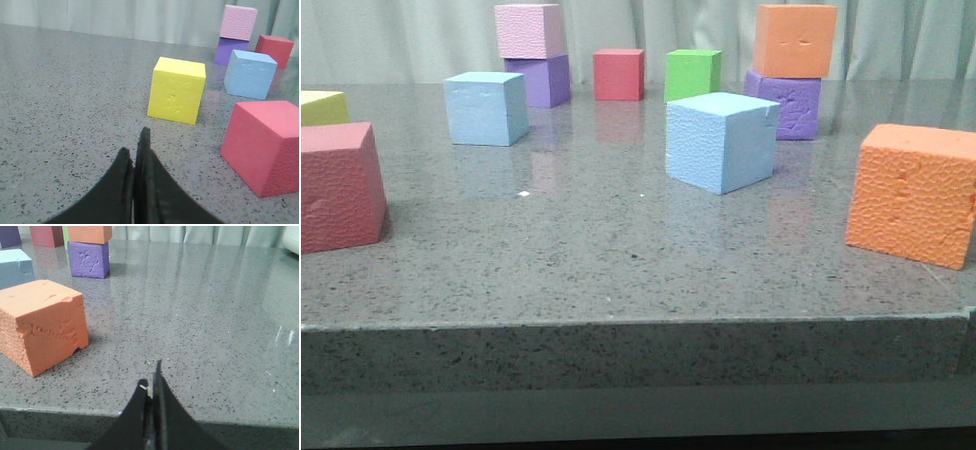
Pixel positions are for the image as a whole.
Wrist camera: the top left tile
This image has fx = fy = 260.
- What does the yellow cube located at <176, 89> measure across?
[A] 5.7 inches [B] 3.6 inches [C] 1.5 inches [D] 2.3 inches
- D
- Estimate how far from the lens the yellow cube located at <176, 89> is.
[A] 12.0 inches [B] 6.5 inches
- A
